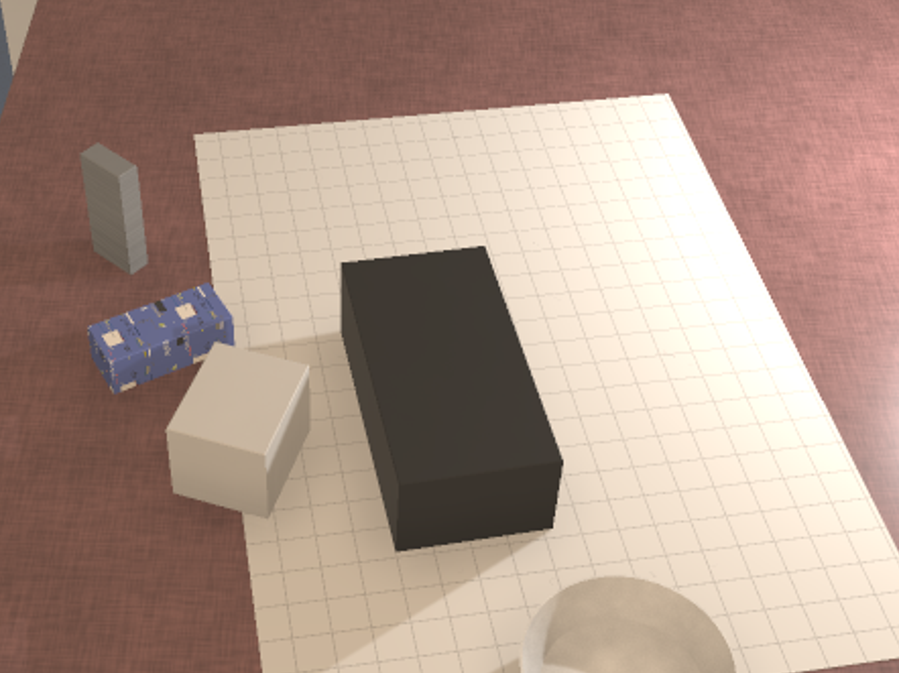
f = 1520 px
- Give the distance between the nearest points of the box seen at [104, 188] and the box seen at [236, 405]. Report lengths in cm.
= 14.9
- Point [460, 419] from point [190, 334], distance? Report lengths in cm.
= 21.4
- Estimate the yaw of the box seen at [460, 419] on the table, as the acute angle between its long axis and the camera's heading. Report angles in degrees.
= 16
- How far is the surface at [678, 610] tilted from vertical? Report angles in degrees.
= 26
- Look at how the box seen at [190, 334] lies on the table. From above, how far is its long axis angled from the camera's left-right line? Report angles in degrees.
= 32
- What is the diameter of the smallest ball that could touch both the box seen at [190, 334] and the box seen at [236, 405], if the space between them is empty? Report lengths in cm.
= 4.4
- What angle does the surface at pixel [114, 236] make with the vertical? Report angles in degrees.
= 0
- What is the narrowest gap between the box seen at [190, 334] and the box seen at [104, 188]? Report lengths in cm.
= 6.5
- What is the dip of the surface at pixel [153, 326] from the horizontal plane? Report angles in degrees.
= 0
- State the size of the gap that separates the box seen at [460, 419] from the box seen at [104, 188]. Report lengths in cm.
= 16.2
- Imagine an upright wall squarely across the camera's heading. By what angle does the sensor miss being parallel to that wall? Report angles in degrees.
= 46
